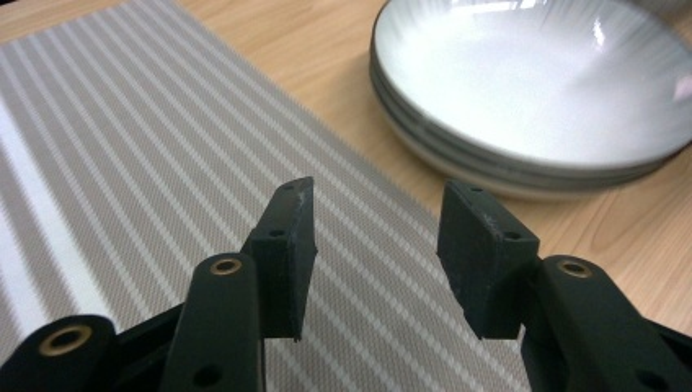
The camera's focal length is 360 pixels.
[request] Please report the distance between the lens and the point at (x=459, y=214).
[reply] 9.4 cm
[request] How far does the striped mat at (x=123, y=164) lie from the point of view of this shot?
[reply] 21.3 cm
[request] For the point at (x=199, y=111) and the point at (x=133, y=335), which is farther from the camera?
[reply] the point at (x=199, y=111)
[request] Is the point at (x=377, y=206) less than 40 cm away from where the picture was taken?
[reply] yep
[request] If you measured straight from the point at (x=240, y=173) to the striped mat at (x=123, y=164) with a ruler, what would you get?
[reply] 7.3 cm
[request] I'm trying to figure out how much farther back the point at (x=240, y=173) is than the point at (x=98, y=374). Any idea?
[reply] 15.7 cm
